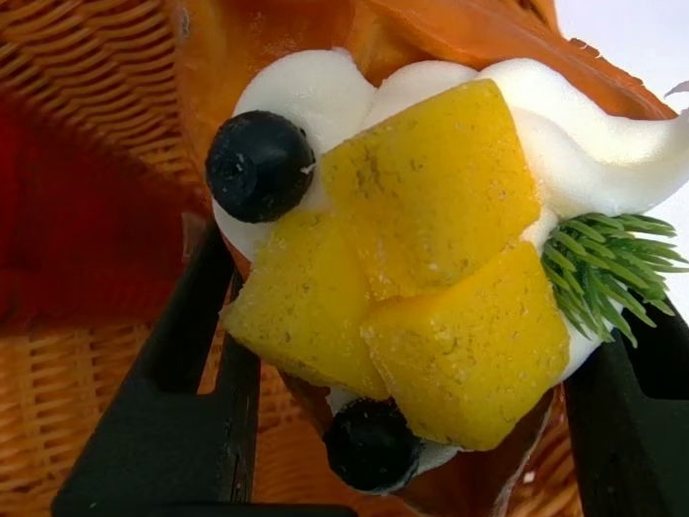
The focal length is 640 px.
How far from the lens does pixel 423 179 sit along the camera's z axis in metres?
0.07

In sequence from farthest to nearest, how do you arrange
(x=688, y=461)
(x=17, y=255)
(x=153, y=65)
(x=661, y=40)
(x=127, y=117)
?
(x=661, y=40) > (x=127, y=117) > (x=153, y=65) > (x=17, y=255) > (x=688, y=461)

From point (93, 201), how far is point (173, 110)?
3.72 inches

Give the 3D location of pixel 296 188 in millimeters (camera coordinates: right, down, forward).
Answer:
(-6, -9, 77)

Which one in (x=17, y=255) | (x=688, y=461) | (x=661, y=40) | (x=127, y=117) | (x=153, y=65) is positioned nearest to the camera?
(x=688, y=461)

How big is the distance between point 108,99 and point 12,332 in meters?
0.11

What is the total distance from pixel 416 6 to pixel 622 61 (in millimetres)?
204

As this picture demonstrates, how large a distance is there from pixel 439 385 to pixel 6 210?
87mm

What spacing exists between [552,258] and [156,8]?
159mm

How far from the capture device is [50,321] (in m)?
0.15

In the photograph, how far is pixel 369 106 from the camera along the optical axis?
8.3 centimetres

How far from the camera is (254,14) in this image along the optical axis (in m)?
0.10

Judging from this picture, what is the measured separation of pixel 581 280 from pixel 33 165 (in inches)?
4.09

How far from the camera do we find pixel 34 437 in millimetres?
251

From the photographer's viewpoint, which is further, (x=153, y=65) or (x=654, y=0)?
(x=654, y=0)

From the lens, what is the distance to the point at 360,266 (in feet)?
0.25

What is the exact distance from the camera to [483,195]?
0.231 ft

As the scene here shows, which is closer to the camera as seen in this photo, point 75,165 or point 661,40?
point 75,165

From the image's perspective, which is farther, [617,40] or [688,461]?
[617,40]

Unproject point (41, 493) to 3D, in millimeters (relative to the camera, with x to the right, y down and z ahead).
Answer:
(-113, 88, 242)

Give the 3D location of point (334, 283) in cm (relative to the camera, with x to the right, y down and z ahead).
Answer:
(-0.1, 0.3, 7.6)

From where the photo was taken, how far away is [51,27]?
7.38 inches

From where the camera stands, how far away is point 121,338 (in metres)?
0.25
